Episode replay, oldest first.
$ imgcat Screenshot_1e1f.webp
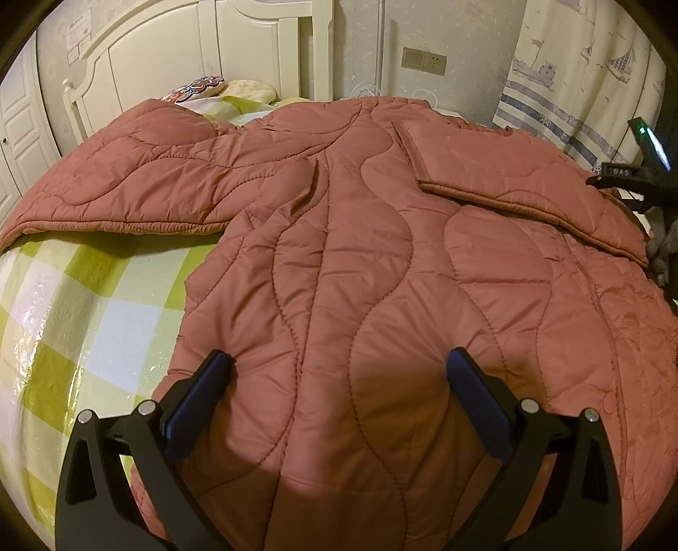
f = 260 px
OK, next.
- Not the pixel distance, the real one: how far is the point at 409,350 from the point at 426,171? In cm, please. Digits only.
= 12.3
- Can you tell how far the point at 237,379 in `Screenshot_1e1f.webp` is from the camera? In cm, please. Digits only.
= 11.1
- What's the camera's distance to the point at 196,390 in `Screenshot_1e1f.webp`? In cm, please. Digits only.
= 8.2
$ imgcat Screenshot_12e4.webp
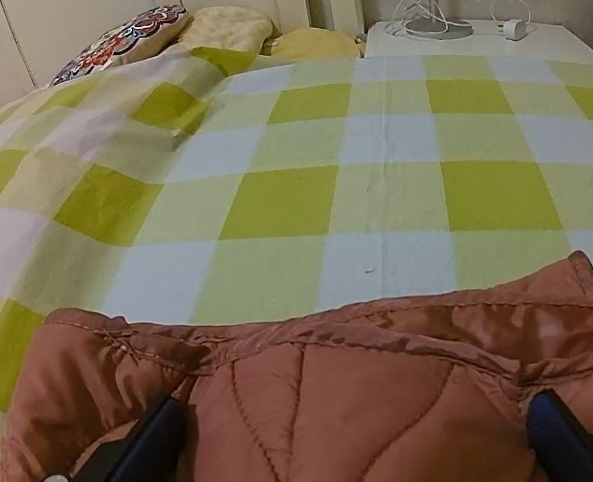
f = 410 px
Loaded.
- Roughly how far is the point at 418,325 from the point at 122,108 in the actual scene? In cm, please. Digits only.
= 27.4
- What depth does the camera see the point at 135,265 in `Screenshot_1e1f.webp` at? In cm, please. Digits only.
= 16.8
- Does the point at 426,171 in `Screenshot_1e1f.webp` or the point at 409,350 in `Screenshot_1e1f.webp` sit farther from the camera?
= point at 426,171 in `Screenshot_1e1f.webp`
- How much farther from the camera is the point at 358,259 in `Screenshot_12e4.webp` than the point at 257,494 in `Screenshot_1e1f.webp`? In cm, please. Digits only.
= 10.0
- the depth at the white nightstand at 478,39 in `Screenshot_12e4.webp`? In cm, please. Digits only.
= 73.8
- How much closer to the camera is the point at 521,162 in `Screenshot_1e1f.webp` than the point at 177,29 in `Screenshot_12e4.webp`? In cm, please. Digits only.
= 61.1
